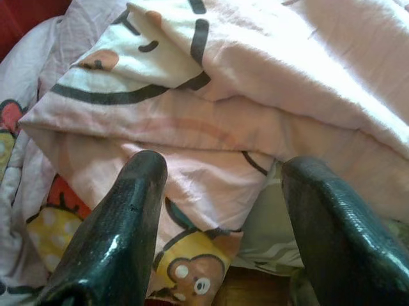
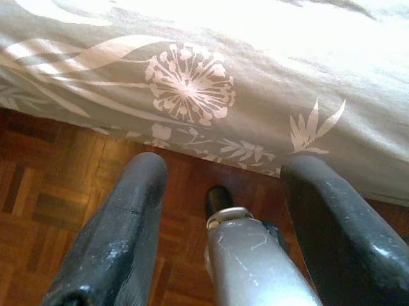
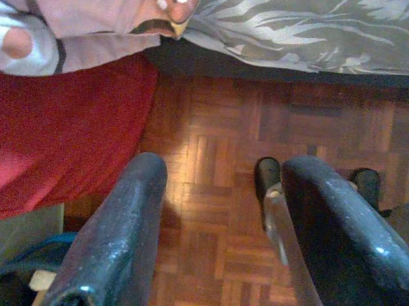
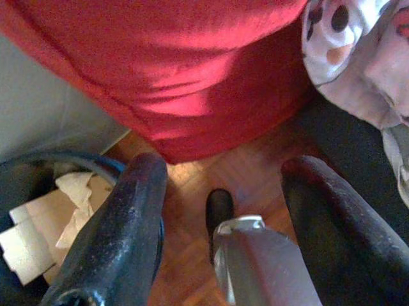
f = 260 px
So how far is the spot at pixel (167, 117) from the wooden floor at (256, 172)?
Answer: The segment joining the spot at pixel (167, 117) and the wooden floor at (256, 172) has a length of 382 mm.
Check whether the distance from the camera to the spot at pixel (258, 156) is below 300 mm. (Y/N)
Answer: N
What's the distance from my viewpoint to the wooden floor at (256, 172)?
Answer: As far as I can tell, the wooden floor at (256, 172) is 649 mm from the camera.
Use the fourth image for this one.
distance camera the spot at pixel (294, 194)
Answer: From the lens, the spot at pixel (294, 194) is about 92 mm away.
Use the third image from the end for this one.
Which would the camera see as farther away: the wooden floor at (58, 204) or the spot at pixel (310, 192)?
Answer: Looking at the wooden floor at (58, 204) and the spot at pixel (310, 192), the one further back is the wooden floor at (58, 204).
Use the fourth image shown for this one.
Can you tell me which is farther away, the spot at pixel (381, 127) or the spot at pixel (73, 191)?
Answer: Between the spot at pixel (73, 191) and the spot at pixel (381, 127), the one that lies farther from the camera is the spot at pixel (73, 191).
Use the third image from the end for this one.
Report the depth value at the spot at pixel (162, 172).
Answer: The depth of the spot at pixel (162, 172) is 95 mm.
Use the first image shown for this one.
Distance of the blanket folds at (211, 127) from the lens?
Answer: As far as I can tell, the blanket folds at (211, 127) are 213 mm from the camera.
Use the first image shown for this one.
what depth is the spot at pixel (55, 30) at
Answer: The spot at pixel (55, 30) is at a depth of 325 mm.
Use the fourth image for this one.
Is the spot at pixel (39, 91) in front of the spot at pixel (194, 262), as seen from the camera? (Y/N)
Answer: Y
